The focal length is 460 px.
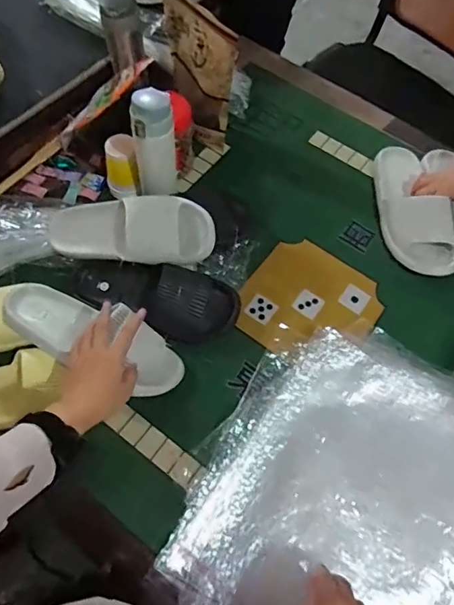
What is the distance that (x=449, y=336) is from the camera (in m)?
0.727

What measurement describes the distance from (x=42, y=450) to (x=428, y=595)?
1.608 ft

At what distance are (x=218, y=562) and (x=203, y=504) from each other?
0.071m

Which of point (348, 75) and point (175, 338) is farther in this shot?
point (348, 75)

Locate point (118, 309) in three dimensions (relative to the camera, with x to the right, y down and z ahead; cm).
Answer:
(-15.4, 1.1, 65.7)

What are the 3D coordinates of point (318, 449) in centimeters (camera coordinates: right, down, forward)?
(12.6, 20.2, 63.5)

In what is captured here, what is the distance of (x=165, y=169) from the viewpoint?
75.7cm

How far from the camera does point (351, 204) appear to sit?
0.845 meters

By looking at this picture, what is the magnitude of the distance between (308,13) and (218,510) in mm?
1841

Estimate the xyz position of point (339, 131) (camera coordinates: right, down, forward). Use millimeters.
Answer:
(226, -342, 926)

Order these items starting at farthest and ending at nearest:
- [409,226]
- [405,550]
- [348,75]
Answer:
[348,75] > [409,226] > [405,550]

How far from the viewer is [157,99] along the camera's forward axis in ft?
2.128

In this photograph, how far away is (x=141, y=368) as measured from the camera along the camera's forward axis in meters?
0.656

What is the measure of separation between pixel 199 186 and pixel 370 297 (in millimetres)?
356

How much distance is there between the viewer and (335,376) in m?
0.682

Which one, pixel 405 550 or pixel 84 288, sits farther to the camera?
pixel 84 288

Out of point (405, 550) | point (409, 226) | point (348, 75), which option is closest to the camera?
point (405, 550)

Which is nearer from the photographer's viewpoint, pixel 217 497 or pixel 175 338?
pixel 217 497

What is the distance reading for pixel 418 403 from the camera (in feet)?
2.205

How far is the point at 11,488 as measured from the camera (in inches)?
16.02

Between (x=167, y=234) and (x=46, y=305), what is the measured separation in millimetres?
202

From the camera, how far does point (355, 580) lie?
0.573 metres

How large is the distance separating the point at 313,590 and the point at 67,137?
803 millimetres
